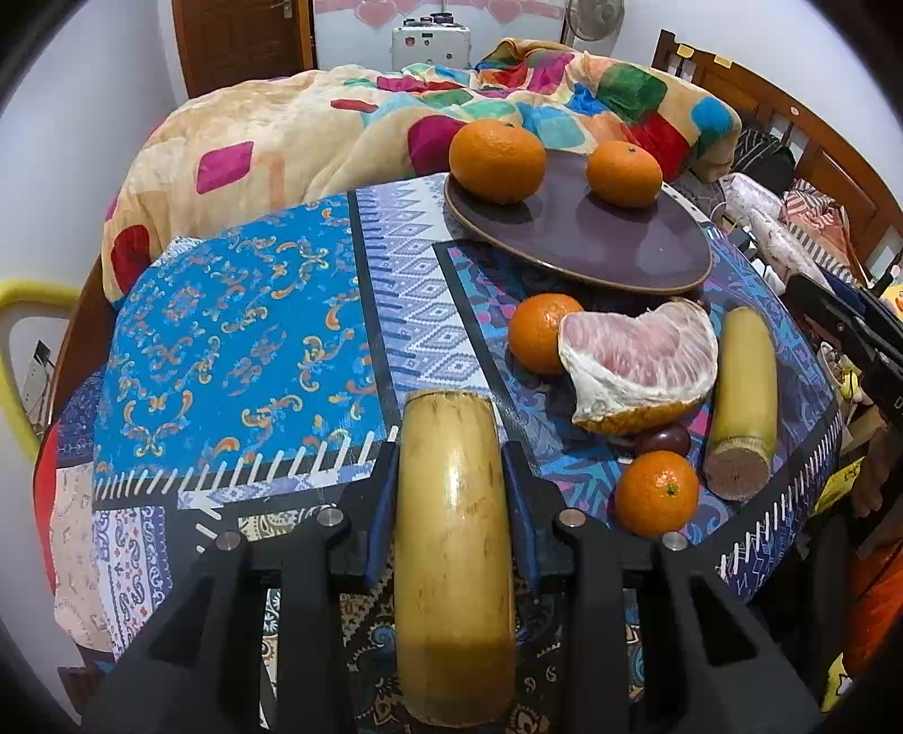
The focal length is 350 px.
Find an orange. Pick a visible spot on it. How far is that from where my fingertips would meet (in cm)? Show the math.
Where the fingertips would meet: at (452, 454), depth ≈ 13.1 cm
Orange: at (537, 333), depth ≈ 13.7 cm
Ahead = object depth - fingertip depth = 13.7 - 13.1 = 0.6 cm
Right of the fingertips ≈ 3.4 cm
Down from the fingertips ≈ -4.7 cm
Straight-line distance = √(ahead² + right² + down²) = √(0.6² + 3.4² + (-4.7)²) = 5.8 cm
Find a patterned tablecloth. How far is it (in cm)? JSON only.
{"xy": [237, 339], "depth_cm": 16.4}
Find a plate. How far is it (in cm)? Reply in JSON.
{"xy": [621, 249], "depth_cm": 20.3}
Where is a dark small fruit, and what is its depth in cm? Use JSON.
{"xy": [663, 441], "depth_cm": 12.0}
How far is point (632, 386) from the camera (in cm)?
11.5
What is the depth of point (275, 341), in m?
0.162
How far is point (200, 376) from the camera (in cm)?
15.0
